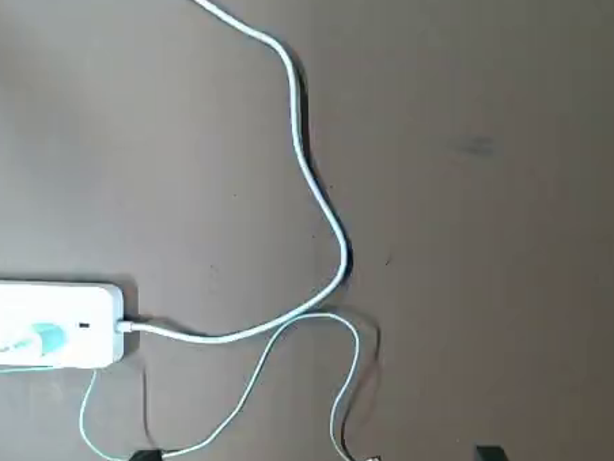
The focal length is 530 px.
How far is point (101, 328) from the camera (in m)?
0.554
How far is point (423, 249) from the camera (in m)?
0.573
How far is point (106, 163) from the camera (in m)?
0.566
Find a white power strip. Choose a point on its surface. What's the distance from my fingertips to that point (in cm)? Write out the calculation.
Where the fingertips would meet: pixel (324, 452), depth ~ 15.6 cm
White power strip: pixel (0, 322), depth ~ 55.6 cm
Ahead = object depth - fingertip depth = 55.6 - 15.6 = 40.0 cm
Right of the fingertips ~ -36.7 cm
Down from the fingertips ~ 0.4 cm
Distance = sqrt(ahead**2 + right**2 + down**2) = sqrt(40.0**2 + (-36.7)**2 + 0.4**2) = 54.3 cm
